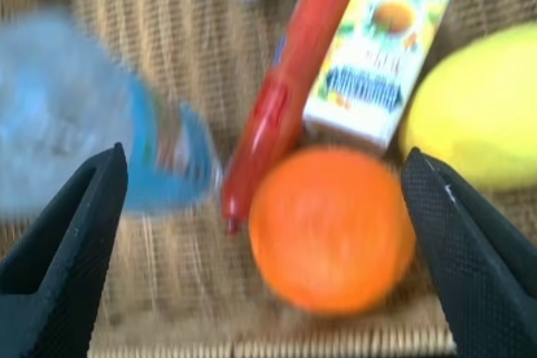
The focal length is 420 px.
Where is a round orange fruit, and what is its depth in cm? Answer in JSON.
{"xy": [331, 231], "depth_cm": 16.0}
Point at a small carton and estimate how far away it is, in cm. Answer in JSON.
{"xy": [357, 101], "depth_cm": 18.6}
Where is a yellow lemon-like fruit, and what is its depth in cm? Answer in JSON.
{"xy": [522, 109], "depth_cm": 15.4}
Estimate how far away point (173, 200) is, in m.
0.20
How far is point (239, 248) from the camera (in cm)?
24.0
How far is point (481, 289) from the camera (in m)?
0.08
